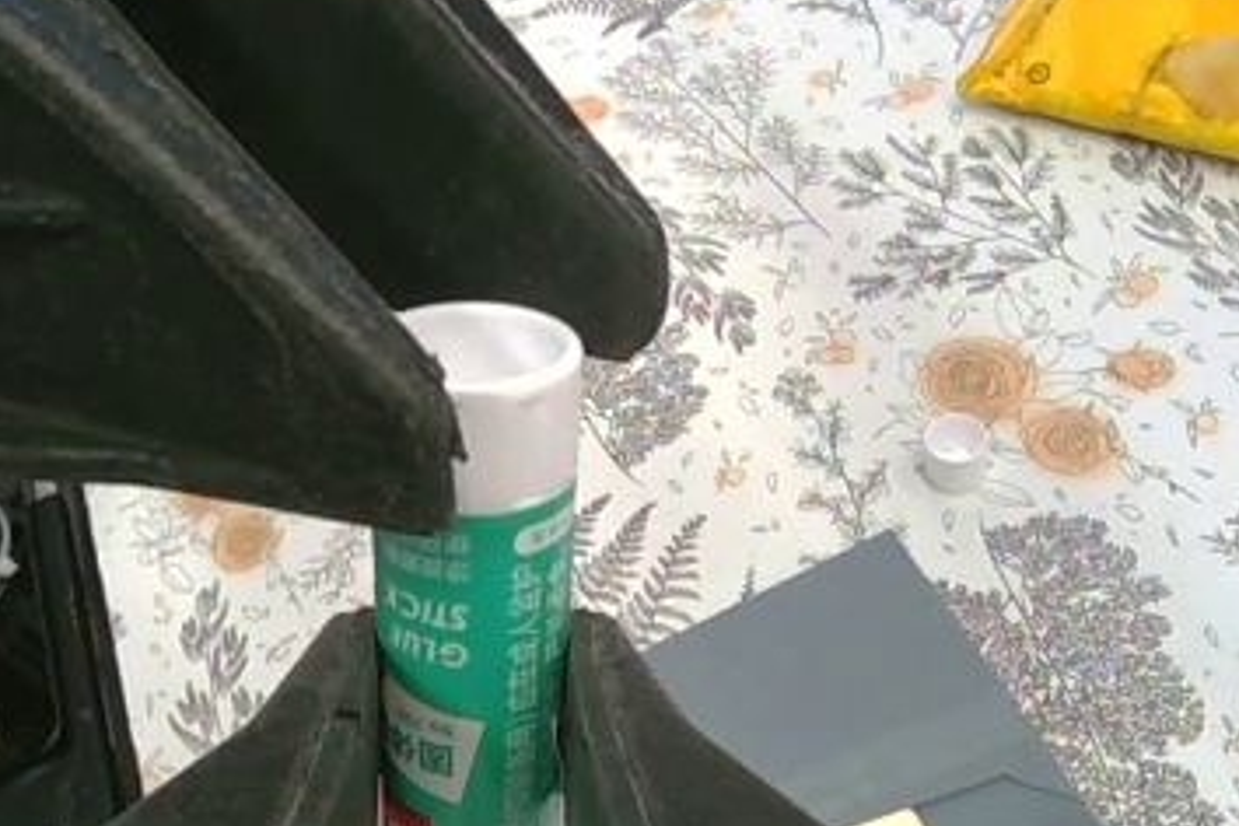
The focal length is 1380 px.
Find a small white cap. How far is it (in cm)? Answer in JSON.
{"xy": [960, 449], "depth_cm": 46.6}
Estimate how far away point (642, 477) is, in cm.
51.2
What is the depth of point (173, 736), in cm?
50.5
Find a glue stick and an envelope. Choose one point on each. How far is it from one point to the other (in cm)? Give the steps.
Glue stick: at (477, 593), depth: about 12.5 cm
Envelope: at (834, 680), depth: about 44.6 cm
Offset in the image plane: about 12.7 cm
Depth offset = 44.6 - 12.5 = 32.1 cm
Distance = sqrt(offset in the image plane^2 + depth offset^2) = sqrt(12.7^2 + 32.1^2) = 34.5 cm
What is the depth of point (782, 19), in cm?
63.3
